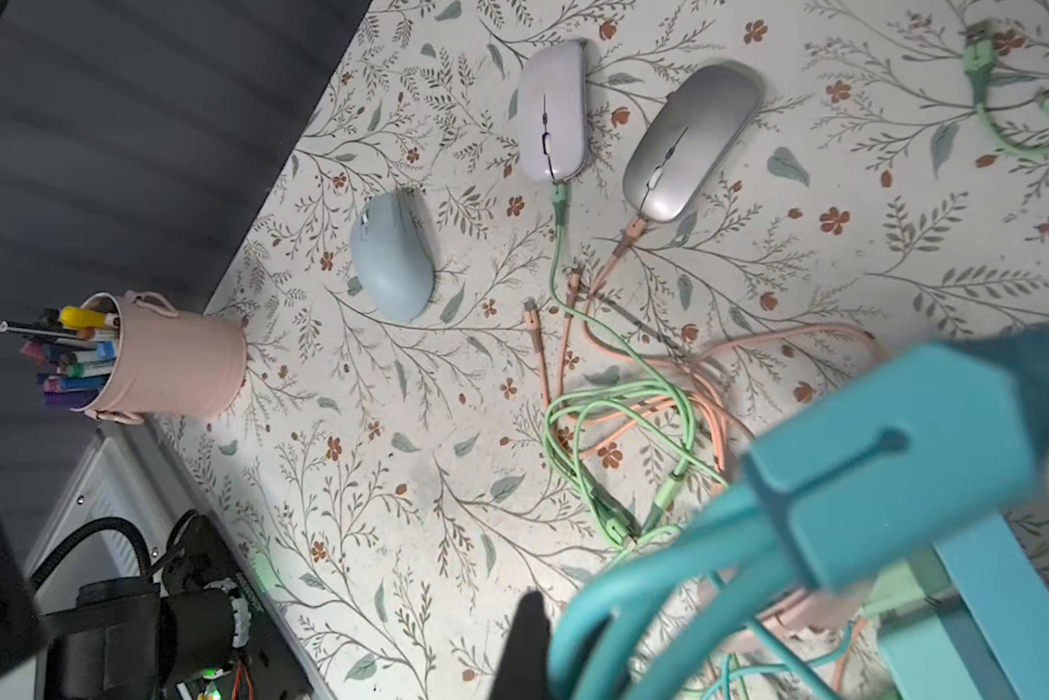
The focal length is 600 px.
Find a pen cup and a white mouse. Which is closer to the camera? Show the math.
Pen cup: at (176, 351), depth ≈ 53.0 cm
White mouse: at (552, 80), depth ≈ 46.6 cm
Compare the depths: 46.6 < 53.0
Closer: white mouse
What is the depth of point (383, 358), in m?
0.512
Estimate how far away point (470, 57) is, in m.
0.542
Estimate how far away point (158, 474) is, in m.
0.615
